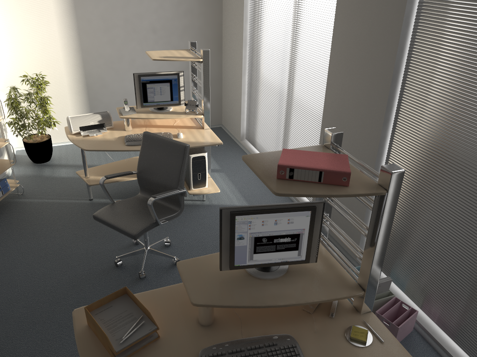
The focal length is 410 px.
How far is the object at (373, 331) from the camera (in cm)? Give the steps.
Opposite edges: (363, 321), (383, 343)
True size ~ 14.6 cm
Size in the image = sqrt((383 - 363)**2 + (343 - 321)**2) = 30 px
Distance from the camera = focal length * true size / size in the image = 410 * 14.6 / 30 = 199.5 cm
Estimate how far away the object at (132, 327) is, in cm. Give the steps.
Opposite edges: (143, 315), (120, 342)
True size ~ 16.7 cm
Size in the image = sqrt((143 - 120)**2 + (342 - 315)**2) = 35 px
Distance from the camera = focal length * true size / size in the image = 410 * 16.7 / 35 = 195.6 cm
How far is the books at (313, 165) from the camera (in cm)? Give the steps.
Opposite edges: (278, 163), (351, 172)
True size ~ 34.7 cm
Size in the image = sqrt((351 - 278)**2 + (172 - 163)**2) = 74 px
Distance from the camera = focal length * true size / size in the image = 410 * 34.7 / 74 = 192.3 cm
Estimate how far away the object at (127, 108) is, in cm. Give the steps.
Opposite edges: (123, 99), (134, 113)
True size ~ 19.2 cm
Size in the image = sqrt((134 - 123)**2 + (113 - 99)**2) = 18 px
Distance from the camera = focal length * true size / size in the image = 410 * 19.2 / 18 = 437.3 cm
